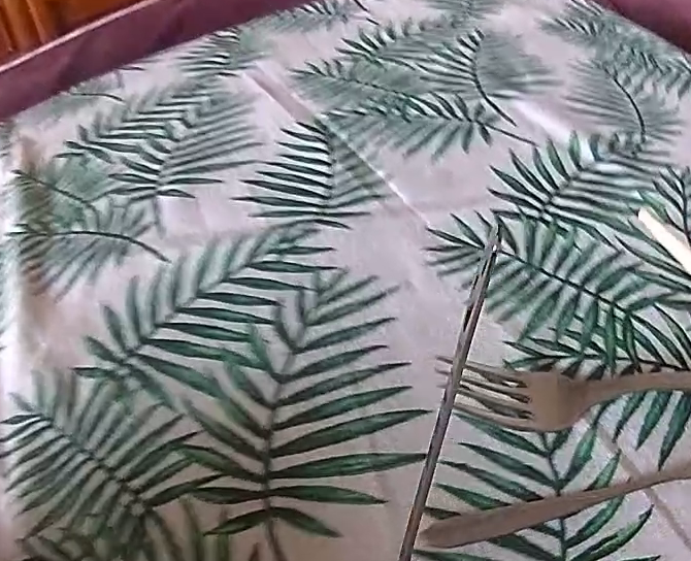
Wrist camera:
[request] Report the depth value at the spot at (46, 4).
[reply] 94.6 centimeters
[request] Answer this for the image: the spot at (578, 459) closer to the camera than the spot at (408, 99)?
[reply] Yes
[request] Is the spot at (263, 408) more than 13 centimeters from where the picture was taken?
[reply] Yes
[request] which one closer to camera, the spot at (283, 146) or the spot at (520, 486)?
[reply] The spot at (520, 486)
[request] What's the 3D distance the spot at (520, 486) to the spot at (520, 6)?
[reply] 44.4 centimeters
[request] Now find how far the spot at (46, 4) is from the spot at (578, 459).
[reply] 110.7 centimeters
